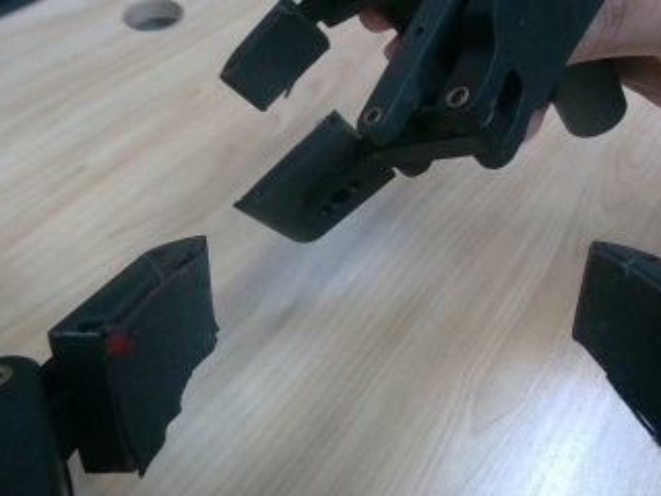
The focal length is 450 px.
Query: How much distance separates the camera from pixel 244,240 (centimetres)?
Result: Around 26.7 centimetres.
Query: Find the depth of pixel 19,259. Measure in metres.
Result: Around 0.259 metres.
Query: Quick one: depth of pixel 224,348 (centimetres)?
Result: Around 23.2 centimetres.
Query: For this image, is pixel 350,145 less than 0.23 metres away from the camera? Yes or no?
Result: Yes.
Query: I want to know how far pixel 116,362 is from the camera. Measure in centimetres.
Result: Around 6.4 centimetres.
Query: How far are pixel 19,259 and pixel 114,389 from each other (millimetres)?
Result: Around 243 millimetres.
